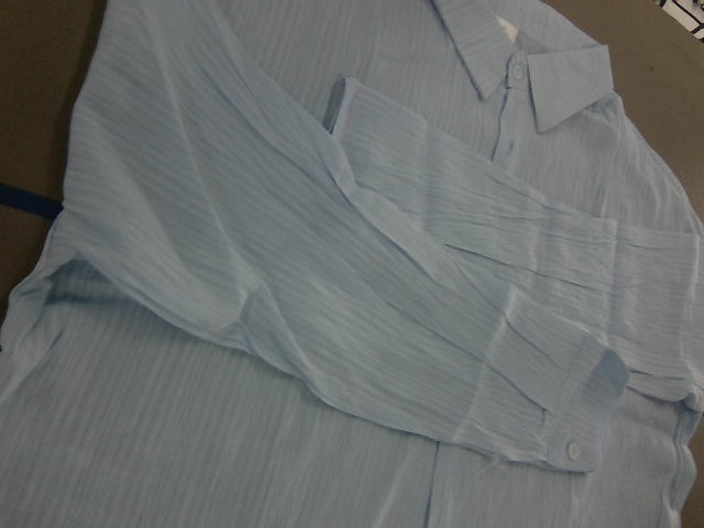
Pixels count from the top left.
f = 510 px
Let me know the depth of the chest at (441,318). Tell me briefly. The range from the camera to the chest at (441,318) is 14.1 inches.
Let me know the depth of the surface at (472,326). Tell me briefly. The range from the camera to the surface at (472,326) is 14.5 inches.
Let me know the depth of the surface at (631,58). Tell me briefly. The range from the camera to the surface at (631,58) is 19.7 inches.
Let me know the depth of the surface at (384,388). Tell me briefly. The range from the camera to the surface at (384,388) is 13.0 inches.
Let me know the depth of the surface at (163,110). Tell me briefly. The range from the camera to the surface at (163,110) is 11.0 inches.
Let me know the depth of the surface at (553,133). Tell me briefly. The range from the camera to the surface at (553,133) is 17.1 inches.
